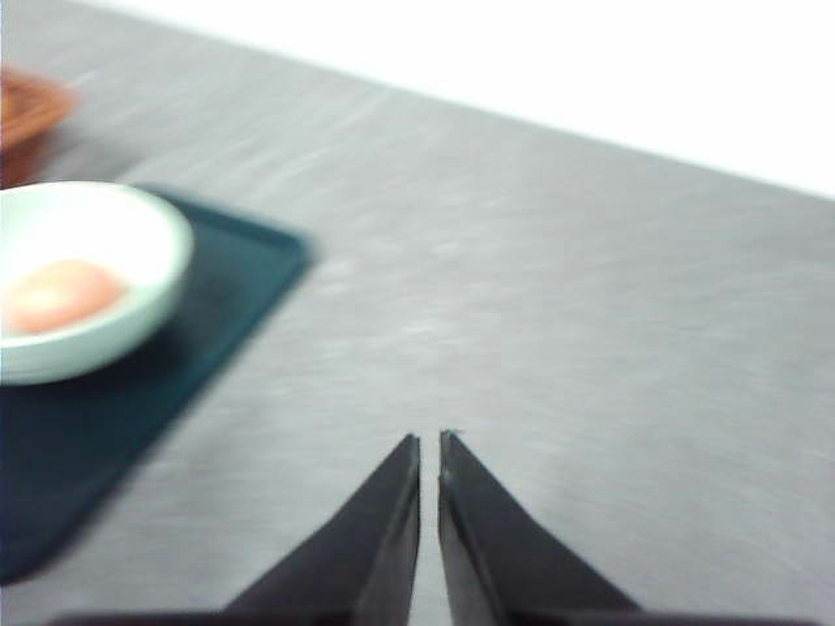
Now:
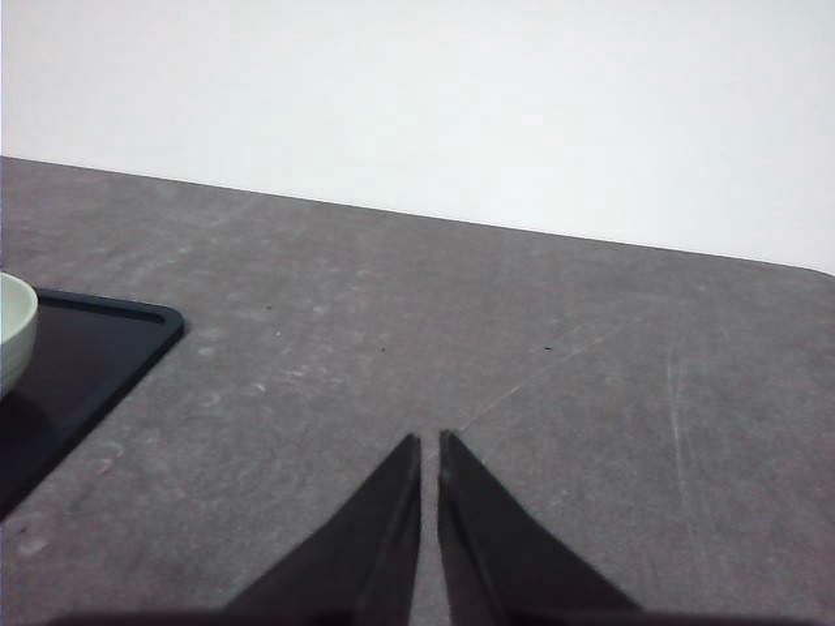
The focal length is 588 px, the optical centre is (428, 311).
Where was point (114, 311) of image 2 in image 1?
[248, 230]
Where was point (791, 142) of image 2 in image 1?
out of view
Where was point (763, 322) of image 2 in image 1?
out of view
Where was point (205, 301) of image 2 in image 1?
[333, 226]
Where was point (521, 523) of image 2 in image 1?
on the gripper
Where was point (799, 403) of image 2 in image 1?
out of view
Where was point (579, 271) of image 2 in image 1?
[738, 225]
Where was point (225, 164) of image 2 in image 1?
[360, 48]
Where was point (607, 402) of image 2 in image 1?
[744, 410]
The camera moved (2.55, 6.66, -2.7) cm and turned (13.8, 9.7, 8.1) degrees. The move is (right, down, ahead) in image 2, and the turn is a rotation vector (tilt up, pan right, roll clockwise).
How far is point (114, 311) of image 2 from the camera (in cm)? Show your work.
Match in image 1: (248, 230)
Lens distortion: small
Corrected for the turn = (248, 230) rotated by (-13.8, -9.7, -8.1) degrees = (131, 407)
Disparity in y = 407 - 311 = 96 px
Pixels from centre = 407 - 311 = 96 px
Depth = (focal length · move down - pixels from centre · move ahead) / disparity = (588 · 6.66 - 96 · (-2.7)) / 96 = (3916.08 - (-259.2)) / 96 = 4175.28 / 96 = 43.5 cm
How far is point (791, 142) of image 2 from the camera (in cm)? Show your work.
Match in image 1: out of view, so can't triangulate
Depth ≈ 63.4 cm
